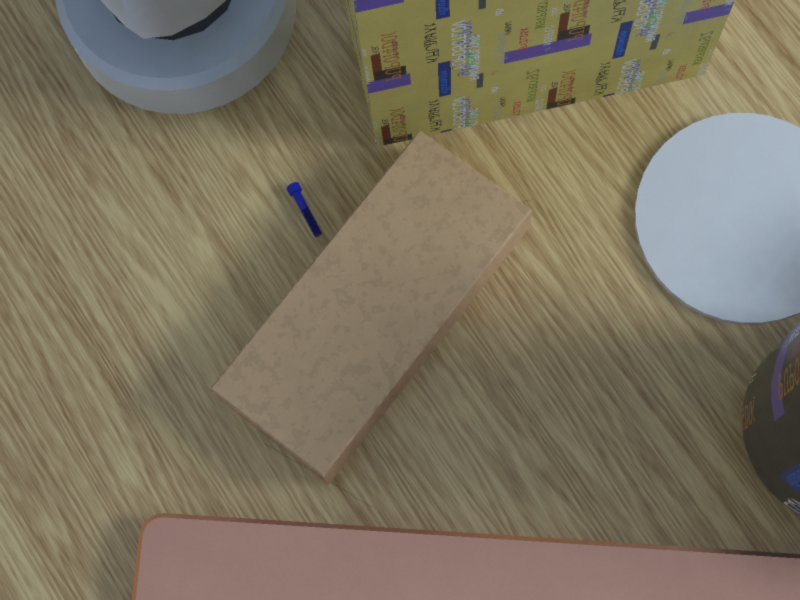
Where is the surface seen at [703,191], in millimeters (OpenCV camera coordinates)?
(132, -47, 629)

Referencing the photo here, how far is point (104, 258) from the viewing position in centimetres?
63.7

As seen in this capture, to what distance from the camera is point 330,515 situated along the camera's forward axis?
0.605 m

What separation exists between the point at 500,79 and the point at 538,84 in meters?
0.022

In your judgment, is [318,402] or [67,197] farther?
[67,197]

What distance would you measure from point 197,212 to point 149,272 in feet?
0.111

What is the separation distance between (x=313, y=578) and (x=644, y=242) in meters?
0.200

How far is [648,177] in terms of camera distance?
632 millimetres

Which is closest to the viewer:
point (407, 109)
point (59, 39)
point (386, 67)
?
point (386, 67)

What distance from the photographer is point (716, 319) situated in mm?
619

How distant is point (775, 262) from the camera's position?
62.0cm

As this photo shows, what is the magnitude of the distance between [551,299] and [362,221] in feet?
0.291

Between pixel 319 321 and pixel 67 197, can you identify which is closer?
pixel 319 321

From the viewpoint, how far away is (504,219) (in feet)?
1.990

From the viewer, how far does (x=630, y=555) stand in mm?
584

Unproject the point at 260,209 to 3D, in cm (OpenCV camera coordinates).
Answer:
(-6.2, -4.0, 64.0)

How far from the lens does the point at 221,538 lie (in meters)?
0.593

